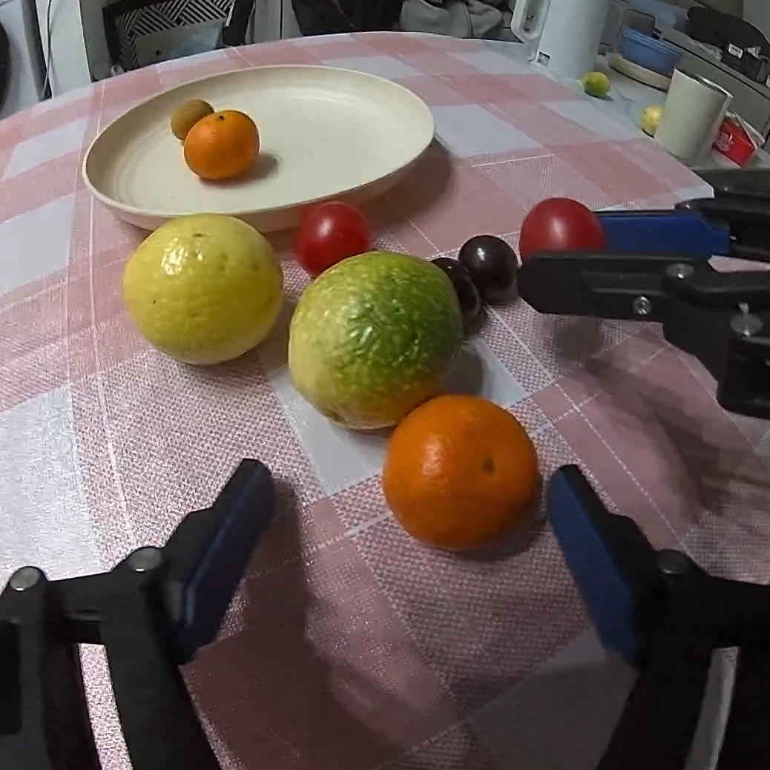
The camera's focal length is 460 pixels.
ok so the red tomato located at (333, 235) and the yellow fruit located at (203, 288), which one is further away from the camera in this shot
a: the red tomato b: the yellow fruit
-> a: the red tomato
The loose mandarin located at (461, 470) — how wide is it in reality?
a: 0.07 m b: 0.28 m c: 0.14 m d: 0.04 m
-> d: 0.04 m
Which is closer to the camera if you compare the loose mandarin located at (461, 470) and the cream plate located at (348, 127)?
a: the cream plate b: the loose mandarin
-> b: the loose mandarin
